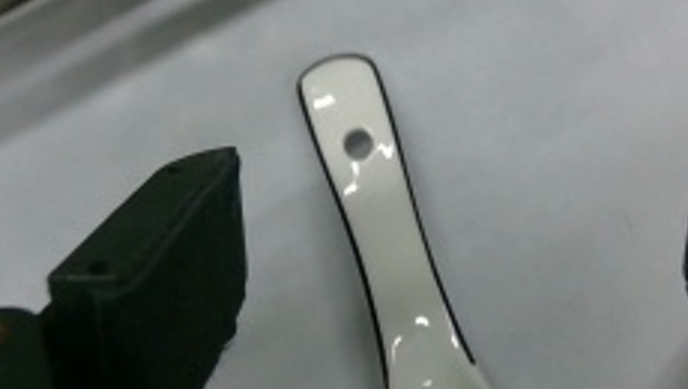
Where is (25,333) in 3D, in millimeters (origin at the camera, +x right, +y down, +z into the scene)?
(-30, 13, 66)

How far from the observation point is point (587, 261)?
14.2cm

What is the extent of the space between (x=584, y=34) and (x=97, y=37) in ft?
0.34

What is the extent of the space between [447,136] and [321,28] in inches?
1.41

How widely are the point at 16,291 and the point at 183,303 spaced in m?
0.08

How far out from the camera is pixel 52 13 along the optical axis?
138 mm

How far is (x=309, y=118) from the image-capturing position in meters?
0.14

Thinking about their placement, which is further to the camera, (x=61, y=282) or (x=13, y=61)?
(x=13, y=61)

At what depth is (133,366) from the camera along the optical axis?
6.9 centimetres

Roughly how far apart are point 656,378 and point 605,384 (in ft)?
0.04

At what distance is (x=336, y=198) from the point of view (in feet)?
0.46

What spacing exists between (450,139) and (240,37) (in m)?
0.05

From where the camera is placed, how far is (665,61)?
0.456 ft

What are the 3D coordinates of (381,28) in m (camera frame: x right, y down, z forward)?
(0.008, -0.036, 0.138)

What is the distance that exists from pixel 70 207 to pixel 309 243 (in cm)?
4.9

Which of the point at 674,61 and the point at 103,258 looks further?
the point at 674,61

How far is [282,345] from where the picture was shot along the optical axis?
142 mm

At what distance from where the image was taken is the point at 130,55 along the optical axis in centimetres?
13.9

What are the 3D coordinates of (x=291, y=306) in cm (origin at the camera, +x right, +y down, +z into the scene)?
(-1.0, 2.3, 14.2)

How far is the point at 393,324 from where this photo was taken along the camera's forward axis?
0.14m

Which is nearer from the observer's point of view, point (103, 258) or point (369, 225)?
point (103, 258)
